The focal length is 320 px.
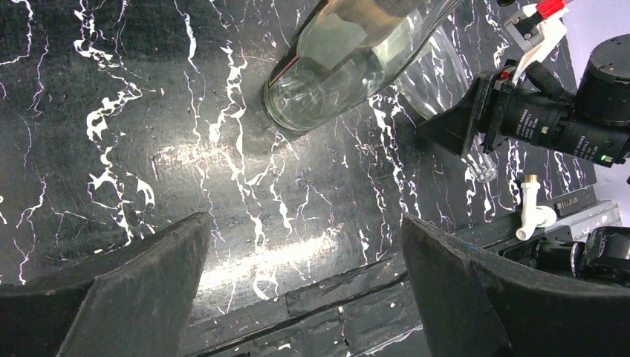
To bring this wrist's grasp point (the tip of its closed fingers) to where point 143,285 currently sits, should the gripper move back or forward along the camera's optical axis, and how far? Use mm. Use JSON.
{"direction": "back", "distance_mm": 62}

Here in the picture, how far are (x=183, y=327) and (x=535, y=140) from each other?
0.383 metres

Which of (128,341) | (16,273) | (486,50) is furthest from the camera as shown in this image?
(486,50)

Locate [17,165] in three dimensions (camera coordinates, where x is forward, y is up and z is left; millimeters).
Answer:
(265, 14, 244)

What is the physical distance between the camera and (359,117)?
418 mm

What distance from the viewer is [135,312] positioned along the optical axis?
0.084 meters

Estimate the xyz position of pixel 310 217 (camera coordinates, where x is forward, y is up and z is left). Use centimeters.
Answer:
(37.5, -4.2, -0.1)

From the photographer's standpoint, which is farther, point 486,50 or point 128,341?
point 486,50

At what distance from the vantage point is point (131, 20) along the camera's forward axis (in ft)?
1.024

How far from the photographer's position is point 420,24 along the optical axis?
0.205 meters

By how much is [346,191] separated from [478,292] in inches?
12.40

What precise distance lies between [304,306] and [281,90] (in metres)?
0.241

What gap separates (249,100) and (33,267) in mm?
248

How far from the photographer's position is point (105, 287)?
0.071 m

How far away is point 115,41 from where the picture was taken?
0.999 ft

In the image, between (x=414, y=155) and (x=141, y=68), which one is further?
(x=414, y=155)

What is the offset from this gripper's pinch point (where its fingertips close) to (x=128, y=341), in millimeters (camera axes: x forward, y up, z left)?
(-69, -23, 43)

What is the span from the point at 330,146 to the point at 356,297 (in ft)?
0.624

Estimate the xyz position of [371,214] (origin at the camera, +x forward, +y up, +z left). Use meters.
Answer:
(0.412, -0.042, -0.079)

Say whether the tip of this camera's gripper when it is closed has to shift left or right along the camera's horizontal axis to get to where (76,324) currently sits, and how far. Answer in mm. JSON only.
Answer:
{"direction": "left", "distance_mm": 43}

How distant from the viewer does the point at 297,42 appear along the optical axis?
0.274m

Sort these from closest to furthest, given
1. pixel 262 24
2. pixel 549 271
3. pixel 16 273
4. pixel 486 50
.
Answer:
pixel 16 273
pixel 262 24
pixel 549 271
pixel 486 50

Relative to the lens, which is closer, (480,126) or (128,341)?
(128,341)

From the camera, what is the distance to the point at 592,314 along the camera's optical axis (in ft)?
0.170

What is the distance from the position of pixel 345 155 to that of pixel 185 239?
0.304 m

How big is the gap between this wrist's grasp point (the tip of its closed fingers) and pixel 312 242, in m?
0.230

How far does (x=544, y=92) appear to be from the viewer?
13.33 inches
